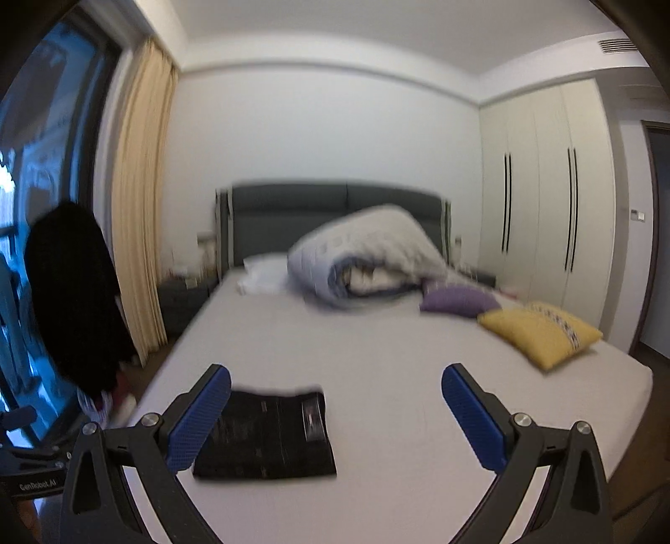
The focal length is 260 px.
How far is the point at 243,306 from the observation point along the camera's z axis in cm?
118.8

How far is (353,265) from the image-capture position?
117.5 cm

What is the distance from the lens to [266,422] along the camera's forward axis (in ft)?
1.434

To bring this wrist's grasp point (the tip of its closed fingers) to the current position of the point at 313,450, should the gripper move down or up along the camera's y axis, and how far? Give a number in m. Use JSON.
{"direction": "down", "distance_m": 0.237}

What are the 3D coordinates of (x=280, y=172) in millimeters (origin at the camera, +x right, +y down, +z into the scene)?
(-457, -992, 1965)

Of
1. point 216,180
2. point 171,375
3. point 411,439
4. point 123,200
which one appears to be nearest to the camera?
point 411,439

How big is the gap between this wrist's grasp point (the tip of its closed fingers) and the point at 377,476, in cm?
36.6

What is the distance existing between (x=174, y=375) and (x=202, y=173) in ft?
6.030

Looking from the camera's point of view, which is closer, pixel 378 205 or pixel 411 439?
pixel 411 439

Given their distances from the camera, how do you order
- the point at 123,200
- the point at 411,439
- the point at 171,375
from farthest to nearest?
the point at 123,200 > the point at 171,375 > the point at 411,439

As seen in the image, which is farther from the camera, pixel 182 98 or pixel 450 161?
pixel 450 161

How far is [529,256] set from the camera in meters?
2.212

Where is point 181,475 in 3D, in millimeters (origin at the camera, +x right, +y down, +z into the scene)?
(-267, 322, 295)

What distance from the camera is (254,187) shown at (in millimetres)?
1889

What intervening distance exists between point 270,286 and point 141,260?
102.7cm

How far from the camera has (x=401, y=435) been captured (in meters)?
0.449

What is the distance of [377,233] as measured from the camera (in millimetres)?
1338

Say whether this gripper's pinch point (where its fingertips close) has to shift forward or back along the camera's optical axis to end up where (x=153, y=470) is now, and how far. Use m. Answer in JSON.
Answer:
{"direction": "back", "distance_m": 0.088}

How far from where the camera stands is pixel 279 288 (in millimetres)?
1511

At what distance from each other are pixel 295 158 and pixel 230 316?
5.056 ft

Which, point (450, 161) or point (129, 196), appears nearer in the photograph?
point (129, 196)

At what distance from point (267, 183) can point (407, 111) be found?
5.260 feet

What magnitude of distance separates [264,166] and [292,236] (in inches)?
26.09

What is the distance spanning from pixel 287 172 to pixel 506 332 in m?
1.951

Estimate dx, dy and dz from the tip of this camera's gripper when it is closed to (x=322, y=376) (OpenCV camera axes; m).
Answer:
(-0.035, 0.200, 0.541)

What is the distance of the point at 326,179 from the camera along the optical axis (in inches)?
81.79

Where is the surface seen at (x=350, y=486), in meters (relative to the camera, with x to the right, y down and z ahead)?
(0.025, 0.322, 0.328)
